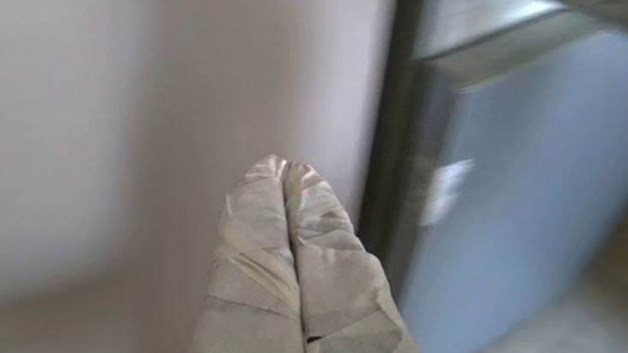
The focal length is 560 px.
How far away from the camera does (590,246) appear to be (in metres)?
1.195

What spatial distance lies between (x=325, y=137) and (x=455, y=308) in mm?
484

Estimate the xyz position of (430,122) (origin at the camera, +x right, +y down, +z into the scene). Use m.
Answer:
(0.120, -0.057, 0.627)

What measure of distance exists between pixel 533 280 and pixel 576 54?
0.581 m

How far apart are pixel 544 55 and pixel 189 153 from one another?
1.234ft

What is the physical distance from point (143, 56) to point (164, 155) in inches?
3.96

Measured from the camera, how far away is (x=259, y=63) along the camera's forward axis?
1.609 feet

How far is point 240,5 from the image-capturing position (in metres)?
0.443

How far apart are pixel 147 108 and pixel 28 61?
10.2cm

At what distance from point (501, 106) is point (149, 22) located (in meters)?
0.379

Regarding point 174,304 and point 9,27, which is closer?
point 9,27

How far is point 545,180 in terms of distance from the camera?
823 mm

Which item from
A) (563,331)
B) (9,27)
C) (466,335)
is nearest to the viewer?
(9,27)

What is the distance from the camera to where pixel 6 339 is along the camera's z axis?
0.493 meters

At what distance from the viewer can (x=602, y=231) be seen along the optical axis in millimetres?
1179

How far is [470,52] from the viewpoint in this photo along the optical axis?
2.013 feet

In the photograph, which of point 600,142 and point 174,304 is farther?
point 600,142

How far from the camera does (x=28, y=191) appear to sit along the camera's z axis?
416 mm

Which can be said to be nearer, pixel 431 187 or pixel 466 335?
pixel 431 187

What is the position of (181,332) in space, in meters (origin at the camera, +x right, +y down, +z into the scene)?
(-0.161, 0.189, 0.662)

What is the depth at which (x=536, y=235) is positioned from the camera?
3.136 feet

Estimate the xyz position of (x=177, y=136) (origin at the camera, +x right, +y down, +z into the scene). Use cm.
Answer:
(-11.8, -3.4, 47.9)

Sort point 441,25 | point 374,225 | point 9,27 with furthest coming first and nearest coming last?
1. point 374,225
2. point 441,25
3. point 9,27
